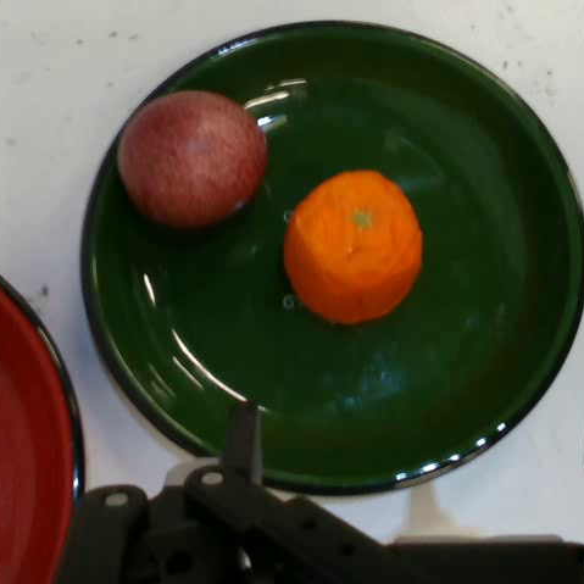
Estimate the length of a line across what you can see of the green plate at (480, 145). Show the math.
True size ≈ 20.7 cm
Edges: (264, 428), (425, 39)
Apparent size = sqrt((425 - 264)^2 + (428 - 39)^2) = 421 px
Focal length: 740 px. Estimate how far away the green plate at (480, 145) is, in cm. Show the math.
Depth = focal length * true size / apparent size = 740 * 20.7 / 421 = 36.4 cm
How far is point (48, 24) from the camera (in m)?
0.410
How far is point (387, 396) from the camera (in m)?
0.341
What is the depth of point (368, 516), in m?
0.327
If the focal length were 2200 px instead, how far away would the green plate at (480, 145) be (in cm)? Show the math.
Depth = focal length * true size / apparent size = 2200 * 20.7 / 421 = 108.2 cm
